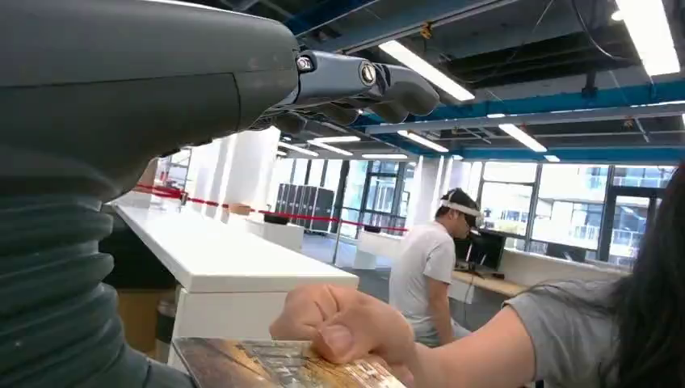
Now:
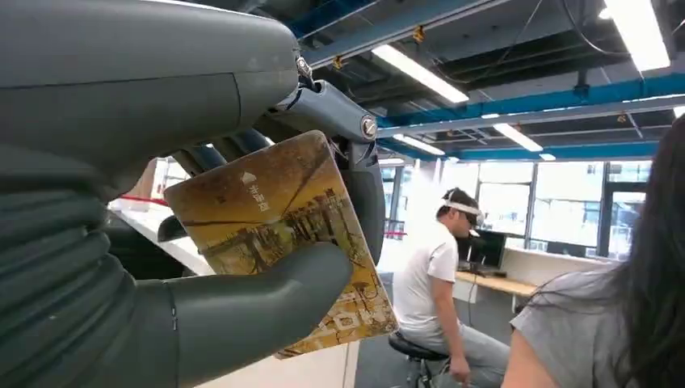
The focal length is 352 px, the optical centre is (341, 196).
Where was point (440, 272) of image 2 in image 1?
[436, 272]
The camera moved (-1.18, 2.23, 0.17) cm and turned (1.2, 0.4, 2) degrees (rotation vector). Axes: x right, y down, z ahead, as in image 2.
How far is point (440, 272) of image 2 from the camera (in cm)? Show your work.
Same point in image 1: (436, 272)
Lens distortion: small
Without the rotation = (436, 272) rotated by (-1.2, -0.4, -2) degrees = (437, 276)
Parallax in y = 276 - 272 = 4 px, too small to triangulate
Depth ≈ 160.0 cm
